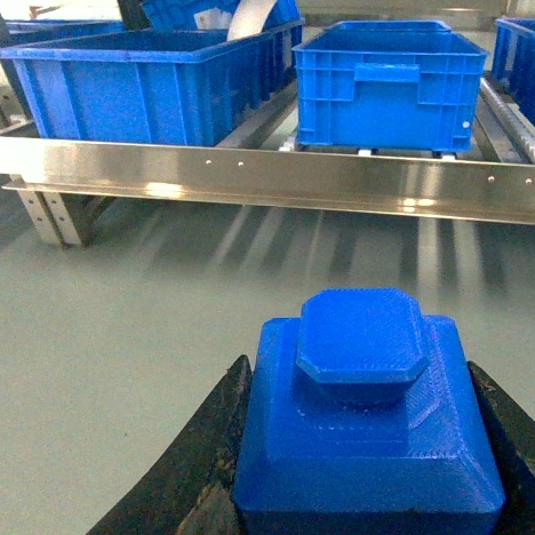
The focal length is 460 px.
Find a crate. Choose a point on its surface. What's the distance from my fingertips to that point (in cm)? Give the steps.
Where the fingertips would meet: at (359, 373), depth ≈ 10.0 cm
Crate: at (384, 88), depth ≈ 75.7 cm
Ahead = object depth - fingertip depth = 75.7 - 10.0 = 65.7 cm
Right of the fingertips ≈ 9.9 cm
Down from the fingertips ≈ -32.3 cm
Total distance = sqrt(ahead^2 + right^2 + down^2) = sqrt(65.7^2 + 9.9^2 + (-32.3)^2) = 73.9 cm
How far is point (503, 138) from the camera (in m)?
0.814
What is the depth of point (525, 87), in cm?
106.5
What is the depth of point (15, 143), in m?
0.823
